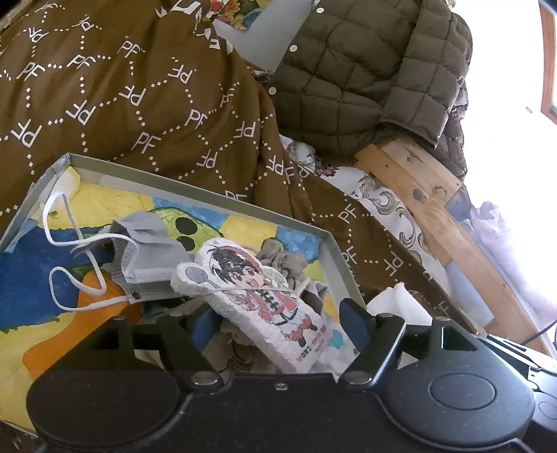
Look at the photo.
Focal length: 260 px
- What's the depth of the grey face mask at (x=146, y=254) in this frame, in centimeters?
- 15.5 centimeters
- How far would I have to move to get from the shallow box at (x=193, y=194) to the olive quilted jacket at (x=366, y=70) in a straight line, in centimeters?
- 52.2 centimeters
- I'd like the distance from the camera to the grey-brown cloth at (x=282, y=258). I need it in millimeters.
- 209 millimeters
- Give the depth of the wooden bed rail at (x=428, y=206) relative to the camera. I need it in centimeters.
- 46.2 centimeters
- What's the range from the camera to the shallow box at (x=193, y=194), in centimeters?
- 28.2 centimeters
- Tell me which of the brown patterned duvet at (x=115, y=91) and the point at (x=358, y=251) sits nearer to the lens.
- the brown patterned duvet at (x=115, y=91)
